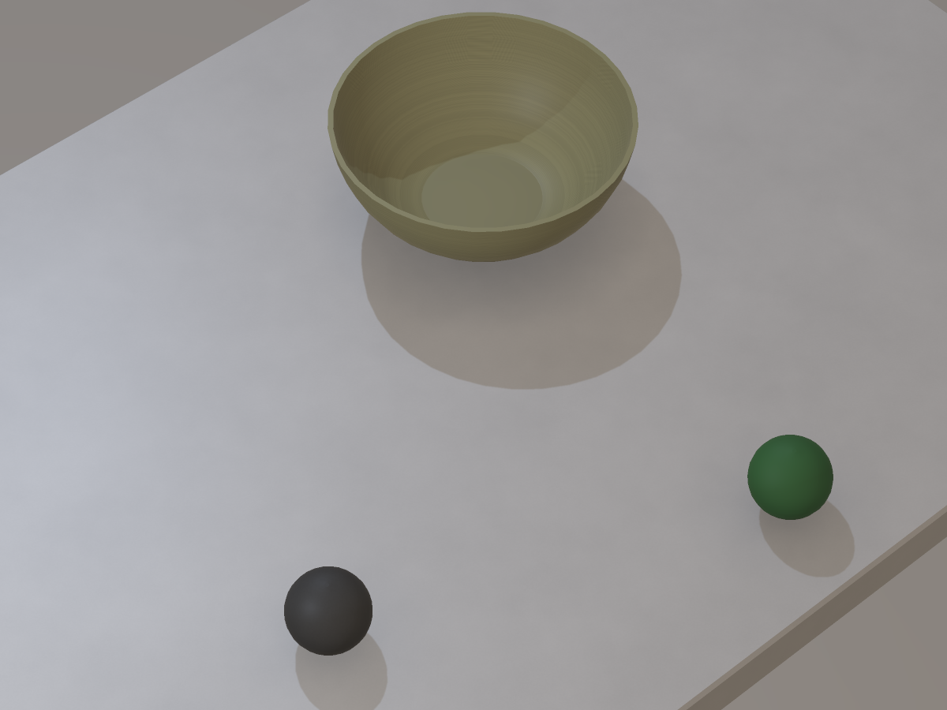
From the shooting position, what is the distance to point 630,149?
145.9cm

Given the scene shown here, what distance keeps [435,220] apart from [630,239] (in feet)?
0.355

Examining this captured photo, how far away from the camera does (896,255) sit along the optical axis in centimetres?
150.0

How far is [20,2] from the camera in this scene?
269.7 cm

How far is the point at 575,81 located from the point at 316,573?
360 millimetres

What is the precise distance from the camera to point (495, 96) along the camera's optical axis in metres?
1.547

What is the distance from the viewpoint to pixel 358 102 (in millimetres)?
1510

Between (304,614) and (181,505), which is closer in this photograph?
(304,614)

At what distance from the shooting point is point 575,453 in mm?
1410

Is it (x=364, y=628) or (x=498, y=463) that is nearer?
(x=364, y=628)

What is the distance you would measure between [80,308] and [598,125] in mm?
301

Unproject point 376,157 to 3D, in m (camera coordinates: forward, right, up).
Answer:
(1.518, -0.054, 0.110)

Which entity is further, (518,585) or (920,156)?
(920,156)

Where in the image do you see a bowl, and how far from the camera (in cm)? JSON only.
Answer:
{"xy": [482, 133], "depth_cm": 154.8}

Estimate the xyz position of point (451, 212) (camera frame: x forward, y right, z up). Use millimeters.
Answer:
(1514, -12, 79)

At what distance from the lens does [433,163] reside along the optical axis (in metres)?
1.537

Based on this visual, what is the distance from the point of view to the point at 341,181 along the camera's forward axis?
1.534m

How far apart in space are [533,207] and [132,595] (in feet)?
1.078
